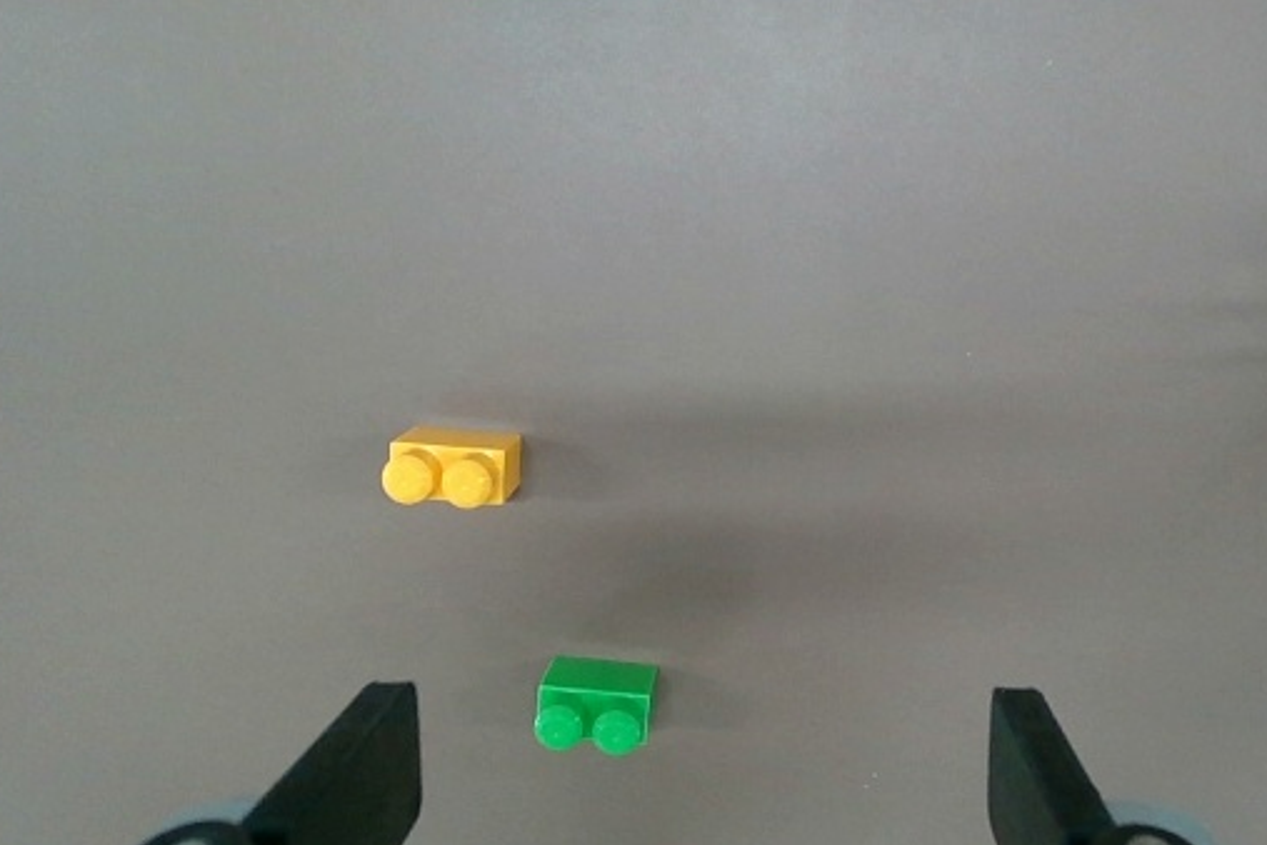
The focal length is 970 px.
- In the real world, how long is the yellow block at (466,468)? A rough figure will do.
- 69 mm.
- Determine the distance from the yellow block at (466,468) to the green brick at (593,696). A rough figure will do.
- 150 mm.
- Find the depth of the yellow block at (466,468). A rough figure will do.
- 509 mm.
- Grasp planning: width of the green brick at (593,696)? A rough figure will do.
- 65 mm.
